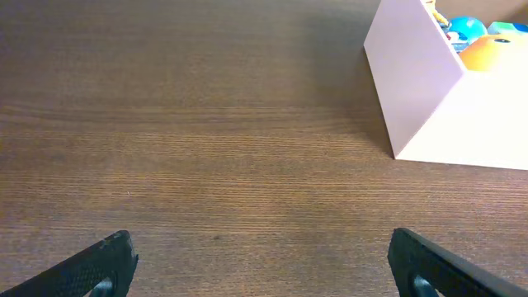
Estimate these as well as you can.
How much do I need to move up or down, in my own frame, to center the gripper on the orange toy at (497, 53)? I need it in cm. up 5.0
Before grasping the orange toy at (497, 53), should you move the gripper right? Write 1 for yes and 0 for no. 1
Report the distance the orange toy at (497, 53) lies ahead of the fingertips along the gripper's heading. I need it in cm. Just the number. 13.7
